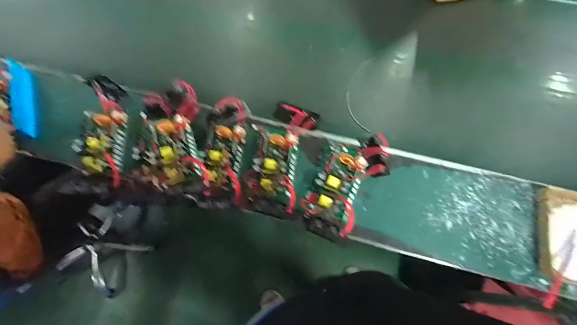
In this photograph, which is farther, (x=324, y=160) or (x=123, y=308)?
(x=123, y=308)

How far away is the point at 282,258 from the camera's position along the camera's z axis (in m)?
1.223

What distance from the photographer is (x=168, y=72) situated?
1396 mm

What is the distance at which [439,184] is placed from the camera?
740 mm

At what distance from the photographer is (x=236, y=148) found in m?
0.790

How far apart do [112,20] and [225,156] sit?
1073mm

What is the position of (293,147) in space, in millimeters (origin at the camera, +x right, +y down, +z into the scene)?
(14, -46, 801)

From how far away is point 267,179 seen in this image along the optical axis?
0.733 m

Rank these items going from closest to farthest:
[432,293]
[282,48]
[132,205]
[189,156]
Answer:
[189,156] < [432,293] < [282,48] < [132,205]

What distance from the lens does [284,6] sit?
3.702 feet

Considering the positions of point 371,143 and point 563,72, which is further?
point 563,72

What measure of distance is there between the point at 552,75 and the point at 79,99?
1.944 m

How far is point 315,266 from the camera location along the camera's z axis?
1.229 m

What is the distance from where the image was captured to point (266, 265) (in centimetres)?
119.2

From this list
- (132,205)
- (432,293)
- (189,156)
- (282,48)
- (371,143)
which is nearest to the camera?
(189,156)

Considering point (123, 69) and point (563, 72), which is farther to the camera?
point (123, 69)

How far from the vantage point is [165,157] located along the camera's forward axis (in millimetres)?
716

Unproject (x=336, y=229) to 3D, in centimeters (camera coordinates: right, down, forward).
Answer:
(12.4, 17.1, 68.7)

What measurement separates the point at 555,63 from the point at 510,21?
25.2cm

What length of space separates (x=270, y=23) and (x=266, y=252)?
40.70 inches

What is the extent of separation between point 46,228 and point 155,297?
0.619 m

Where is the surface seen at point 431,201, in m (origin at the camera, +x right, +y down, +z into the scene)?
(0.385, 0.104, 0.720)

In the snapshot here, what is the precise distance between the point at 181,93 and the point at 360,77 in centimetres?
77.2
